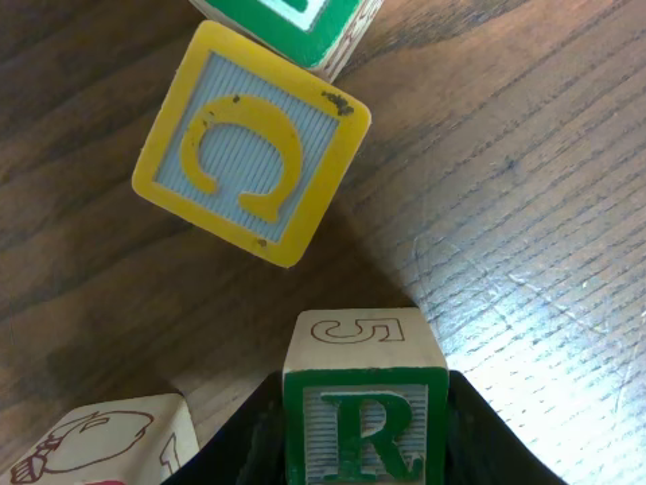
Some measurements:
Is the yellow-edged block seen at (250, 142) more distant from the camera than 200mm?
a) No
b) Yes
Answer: a)
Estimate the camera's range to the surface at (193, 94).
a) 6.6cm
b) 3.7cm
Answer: a)
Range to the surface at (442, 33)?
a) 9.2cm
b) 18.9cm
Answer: a)
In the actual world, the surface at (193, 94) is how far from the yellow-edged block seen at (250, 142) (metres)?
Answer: 0.011m
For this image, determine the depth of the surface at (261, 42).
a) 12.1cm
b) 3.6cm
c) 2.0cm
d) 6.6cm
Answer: d)
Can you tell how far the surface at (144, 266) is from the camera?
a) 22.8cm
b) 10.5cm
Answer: b)
